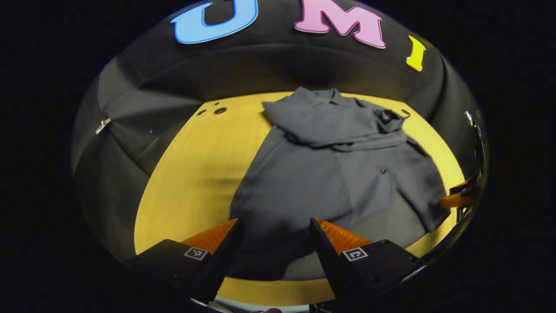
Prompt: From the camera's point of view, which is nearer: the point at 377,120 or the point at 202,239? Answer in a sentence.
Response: Between the point at 377,120 and the point at 202,239, the one that comes first in depth is the point at 202,239.

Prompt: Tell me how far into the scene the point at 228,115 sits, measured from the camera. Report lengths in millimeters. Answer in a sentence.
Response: The depth at the point at 228,115 is 439 mm.

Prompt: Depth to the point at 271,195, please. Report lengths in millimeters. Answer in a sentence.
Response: The camera is separated from the point at 271,195 by 225 mm.

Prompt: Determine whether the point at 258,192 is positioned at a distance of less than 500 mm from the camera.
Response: Yes.

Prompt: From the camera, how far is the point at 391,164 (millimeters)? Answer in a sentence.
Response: The point at 391,164 is at a depth of 231 mm.

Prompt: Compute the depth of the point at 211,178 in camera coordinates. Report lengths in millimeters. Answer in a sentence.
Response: The range from the camera to the point at 211,178 is 262 mm.

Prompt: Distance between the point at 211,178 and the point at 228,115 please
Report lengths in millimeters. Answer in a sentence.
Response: The estimated distance from the point at 228,115 to the point at 211,178 is 282 mm.

